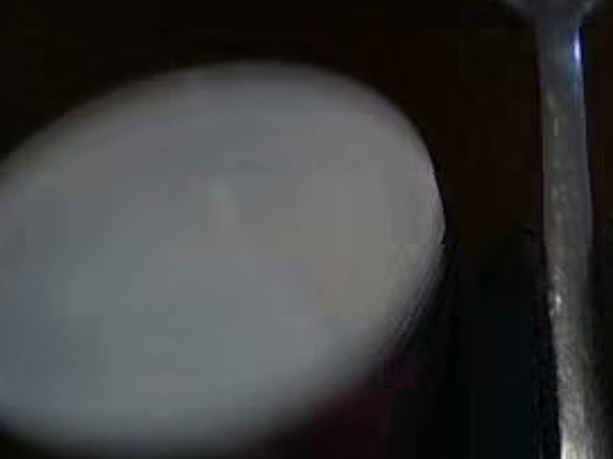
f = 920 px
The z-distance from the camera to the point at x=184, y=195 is 32 cm.
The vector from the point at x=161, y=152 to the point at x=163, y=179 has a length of 1 cm.
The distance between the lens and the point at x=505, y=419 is 7 cm.
